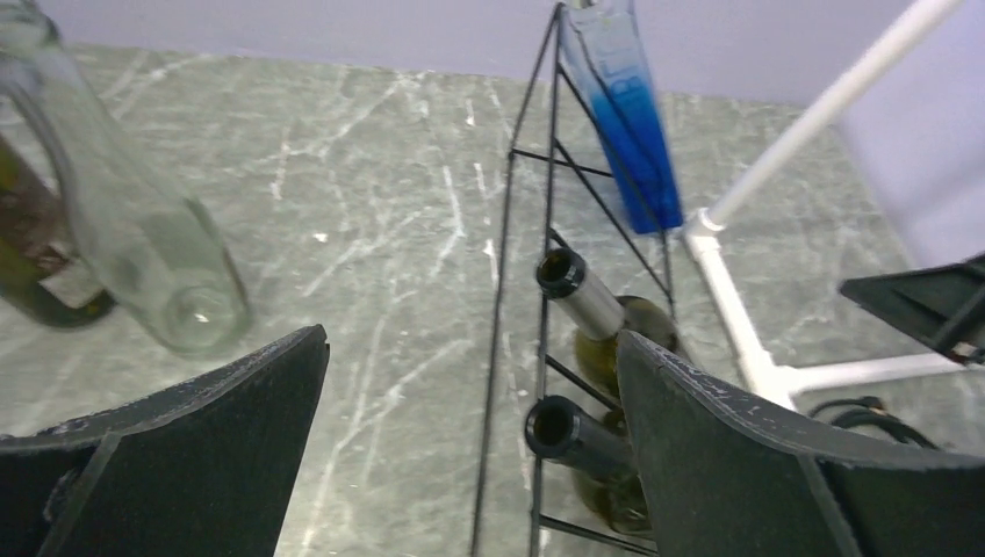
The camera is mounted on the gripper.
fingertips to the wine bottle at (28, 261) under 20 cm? No.
